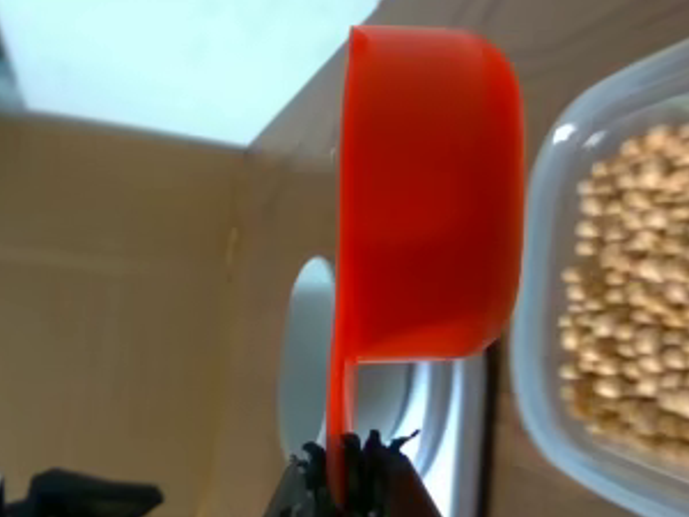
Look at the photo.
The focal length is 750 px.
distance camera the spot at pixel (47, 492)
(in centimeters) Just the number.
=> 50.2
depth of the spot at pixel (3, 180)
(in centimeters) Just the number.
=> 111.9
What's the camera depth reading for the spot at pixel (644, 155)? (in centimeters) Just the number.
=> 22.2
